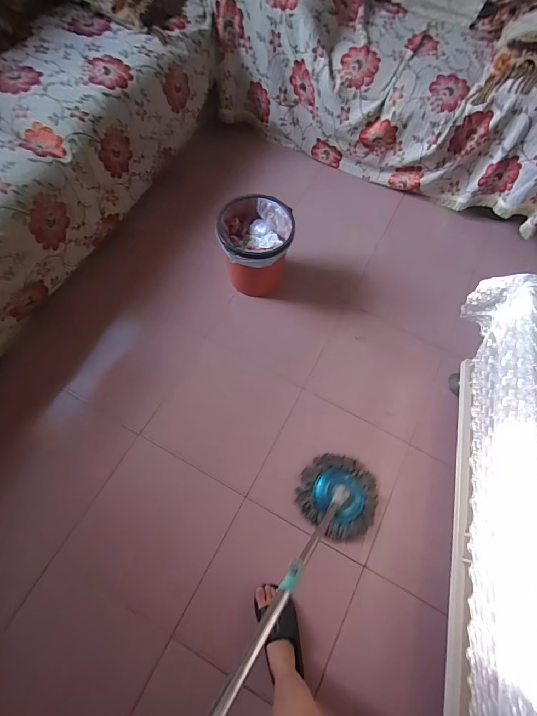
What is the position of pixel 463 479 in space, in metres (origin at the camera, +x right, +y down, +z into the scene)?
(0.580, 0.361, 1.038)

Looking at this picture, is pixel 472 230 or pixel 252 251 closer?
pixel 252 251

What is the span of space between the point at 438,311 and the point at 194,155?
1.395 metres

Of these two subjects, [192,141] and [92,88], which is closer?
[92,88]

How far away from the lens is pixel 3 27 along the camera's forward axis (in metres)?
1.299

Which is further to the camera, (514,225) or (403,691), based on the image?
(514,225)

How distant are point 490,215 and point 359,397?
104.6 cm

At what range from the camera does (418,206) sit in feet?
5.414

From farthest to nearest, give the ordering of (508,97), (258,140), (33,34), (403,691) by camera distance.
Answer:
(258,140) → (33,34) → (508,97) → (403,691)

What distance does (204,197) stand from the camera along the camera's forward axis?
1835 mm

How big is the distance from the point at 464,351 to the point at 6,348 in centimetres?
167.4

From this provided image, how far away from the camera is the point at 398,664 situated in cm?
102.5

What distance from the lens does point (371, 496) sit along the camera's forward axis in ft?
3.651

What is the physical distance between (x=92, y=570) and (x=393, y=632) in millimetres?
963

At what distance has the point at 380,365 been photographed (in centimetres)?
136.0

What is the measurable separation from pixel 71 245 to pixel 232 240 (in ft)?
1.961

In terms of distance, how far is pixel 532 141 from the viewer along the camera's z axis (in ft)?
4.150

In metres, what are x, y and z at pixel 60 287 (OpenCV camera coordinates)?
(-0.788, -0.266, 1.321)

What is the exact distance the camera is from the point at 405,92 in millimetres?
1331

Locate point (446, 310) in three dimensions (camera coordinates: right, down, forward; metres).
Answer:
(0.717, -0.193, 1.404)

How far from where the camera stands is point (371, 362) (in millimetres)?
1364

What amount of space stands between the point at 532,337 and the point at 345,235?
93.9 centimetres

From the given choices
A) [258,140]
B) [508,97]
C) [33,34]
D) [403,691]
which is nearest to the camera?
[403,691]
